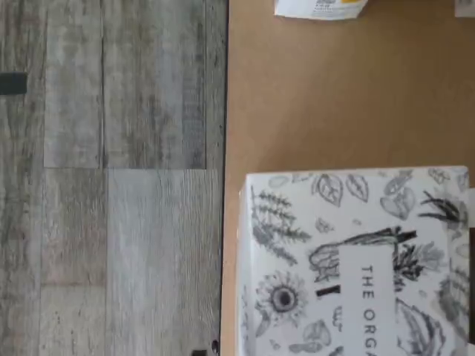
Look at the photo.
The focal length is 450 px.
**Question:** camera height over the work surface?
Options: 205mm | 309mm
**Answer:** 309mm

